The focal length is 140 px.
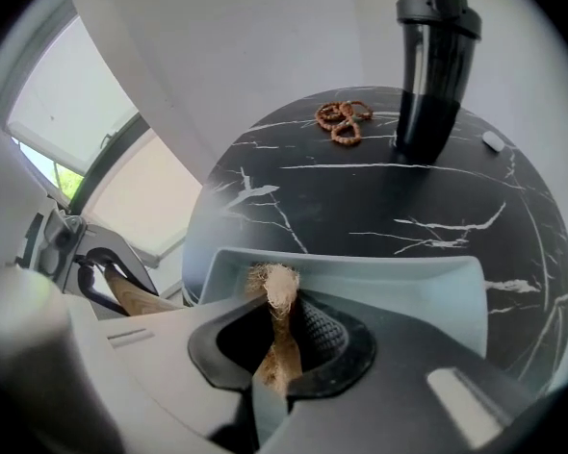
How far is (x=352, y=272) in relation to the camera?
98 mm

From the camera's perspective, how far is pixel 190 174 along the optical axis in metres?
0.539

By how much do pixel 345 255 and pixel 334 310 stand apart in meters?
0.059

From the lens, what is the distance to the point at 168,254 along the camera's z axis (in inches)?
42.44

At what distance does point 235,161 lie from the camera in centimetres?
25.2

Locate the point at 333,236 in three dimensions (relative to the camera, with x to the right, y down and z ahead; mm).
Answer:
(47, 9, 134)

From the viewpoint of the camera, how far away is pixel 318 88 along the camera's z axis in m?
0.377

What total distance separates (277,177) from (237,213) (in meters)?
0.074

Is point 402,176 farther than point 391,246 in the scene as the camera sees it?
Yes

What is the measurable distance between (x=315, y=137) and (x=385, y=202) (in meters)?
0.166

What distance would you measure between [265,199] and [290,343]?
0.156 meters

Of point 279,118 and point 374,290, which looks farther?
point 279,118

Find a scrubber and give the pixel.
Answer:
[281, 287]

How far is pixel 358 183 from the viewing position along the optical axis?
0.154 metres

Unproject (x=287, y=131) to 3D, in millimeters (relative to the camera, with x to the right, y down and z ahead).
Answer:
(7, -192, 257)

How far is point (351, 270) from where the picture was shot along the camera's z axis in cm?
9.7

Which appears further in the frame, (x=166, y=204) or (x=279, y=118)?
(x=166, y=204)

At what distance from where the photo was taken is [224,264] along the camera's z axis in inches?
4.55
